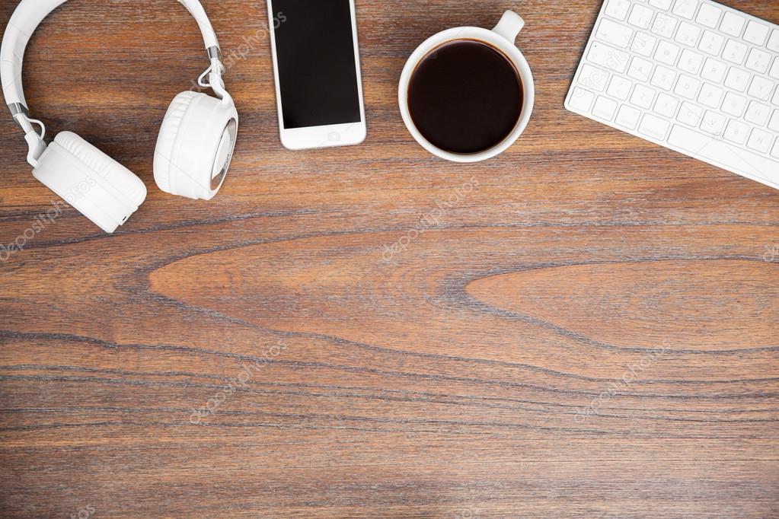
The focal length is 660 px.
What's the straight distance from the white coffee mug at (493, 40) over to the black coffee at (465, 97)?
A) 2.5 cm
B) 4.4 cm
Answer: B)
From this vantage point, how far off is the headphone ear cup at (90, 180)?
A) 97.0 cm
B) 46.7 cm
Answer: B)
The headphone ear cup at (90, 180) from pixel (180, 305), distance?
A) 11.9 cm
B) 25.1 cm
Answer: A)
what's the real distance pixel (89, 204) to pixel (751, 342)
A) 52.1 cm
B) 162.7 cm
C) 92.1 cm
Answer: A)
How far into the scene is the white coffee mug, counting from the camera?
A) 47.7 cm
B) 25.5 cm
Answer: A)
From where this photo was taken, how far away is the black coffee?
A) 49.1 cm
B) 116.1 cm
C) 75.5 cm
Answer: A)
